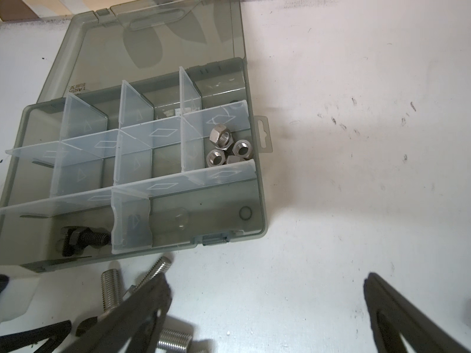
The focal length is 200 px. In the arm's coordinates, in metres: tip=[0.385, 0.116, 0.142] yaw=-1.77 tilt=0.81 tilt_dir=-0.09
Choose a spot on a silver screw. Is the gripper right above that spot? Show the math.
Silver screw: pixel (111, 275)
Going straight down, the gripper lands at: (277, 266)
Error right in the image ~ -0.191 m
Error up in the image ~ -0.011 m
Image right, in the arm's axes = (cos(yaw), sin(yaw)) = (cos(-1.77), sin(-1.77)) = (-0.198, -0.980)
Image up, in the arm's axes = (-sin(yaw), cos(yaw)) = (0.980, -0.198)
Move = error right * image right + error up * image up = -0.191 * (-0.198, -0.980) + (-0.011) * (0.980, -0.198) = (0.027, 0.189) m
Goal = tip + move = (0.385, 0.116) + (0.027, 0.189) = (0.412, 0.305) m
Distance to move = sqrt(0.027**2 + 0.189**2) = 0.191 m
Lined up (within 0.02 m)? 0.191 >= 0.02, so no
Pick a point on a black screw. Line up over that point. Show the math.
Black screw: pixel (81, 237)
Going straight down, the gripper lands at: (277, 266)
Error right in the image ~ -0.234 m
Error up in the image ~ 0.027 m
Image right, in the arm's axes = (cos(yaw), sin(yaw)) = (cos(-1.77), sin(-1.77)) = (-0.198, -0.980)
Image up, in the arm's axes = (-sin(yaw), cos(yaw)) = (0.980, -0.198)
Move = error right * image right + error up * image up = -0.234 * (-0.198, -0.980) + 0.027 * (0.980, -0.198) = (0.073, 0.224) m
Goal = tip + move = (0.385, 0.116) + (0.073, 0.224) = (0.458, 0.340) m
Distance to move = sqrt(0.073**2 + 0.224**2) = 0.236 m
Lined up before the move (within 0.02 m)? 0.236 >= 0.02, so no
